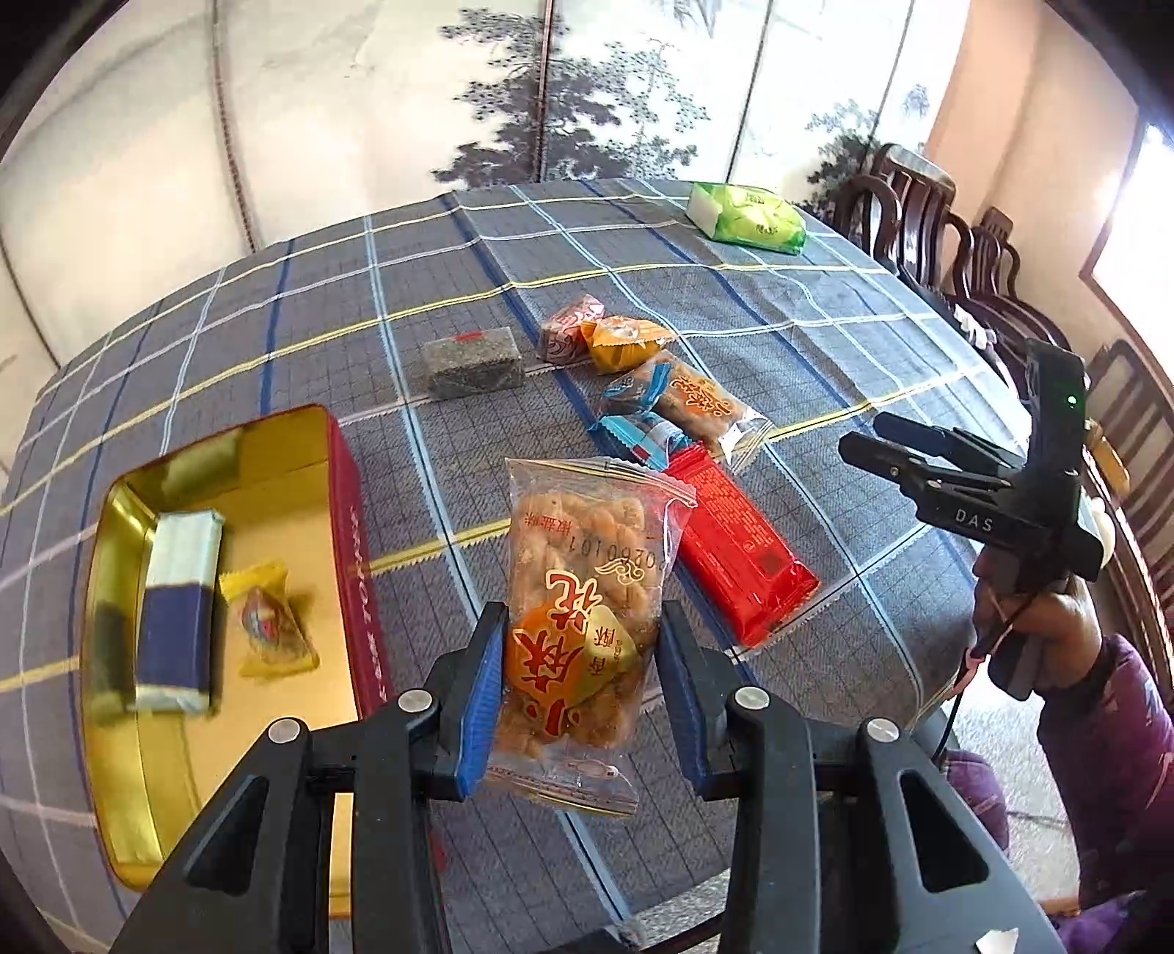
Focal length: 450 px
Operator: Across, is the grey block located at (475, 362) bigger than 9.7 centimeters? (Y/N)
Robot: N
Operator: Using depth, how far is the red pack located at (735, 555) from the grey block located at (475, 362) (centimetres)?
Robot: 18.8
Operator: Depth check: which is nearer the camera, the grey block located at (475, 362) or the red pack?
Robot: red pack
